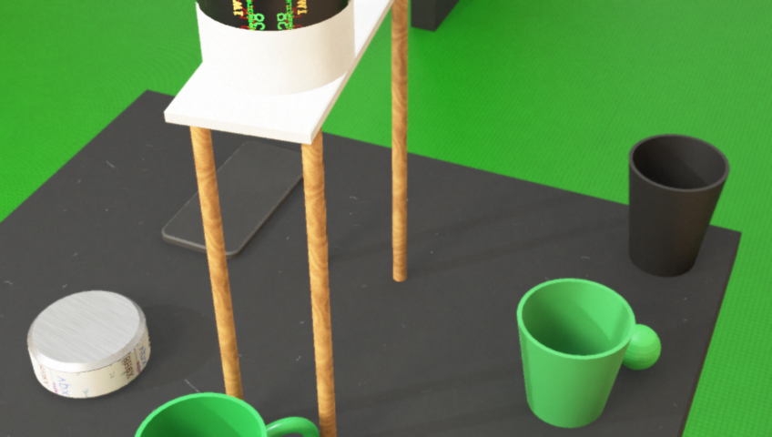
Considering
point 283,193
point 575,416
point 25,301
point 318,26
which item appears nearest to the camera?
point 318,26

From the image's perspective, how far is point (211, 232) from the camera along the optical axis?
0.70 m

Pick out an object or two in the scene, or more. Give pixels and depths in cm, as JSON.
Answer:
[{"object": "ball", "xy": [642, 349], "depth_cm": 83.8}]

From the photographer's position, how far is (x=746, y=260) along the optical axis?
7.330 feet

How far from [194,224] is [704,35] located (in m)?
2.21

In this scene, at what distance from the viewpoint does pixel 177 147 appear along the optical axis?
1090 mm

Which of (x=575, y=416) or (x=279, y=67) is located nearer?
(x=279, y=67)

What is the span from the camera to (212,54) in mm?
642

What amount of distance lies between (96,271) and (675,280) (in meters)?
0.47

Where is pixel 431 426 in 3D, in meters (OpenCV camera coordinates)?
(0.032, 0.146, 0.818)

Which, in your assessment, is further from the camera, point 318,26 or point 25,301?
point 25,301

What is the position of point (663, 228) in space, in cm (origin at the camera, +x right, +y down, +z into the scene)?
(21.5, 0.7, 90.3)

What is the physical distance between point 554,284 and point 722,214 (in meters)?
1.63

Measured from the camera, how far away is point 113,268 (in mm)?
955

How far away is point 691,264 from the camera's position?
94.0cm

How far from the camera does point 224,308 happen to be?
2.424ft

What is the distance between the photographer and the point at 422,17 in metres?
2.92

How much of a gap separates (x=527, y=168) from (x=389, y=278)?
1.57 metres
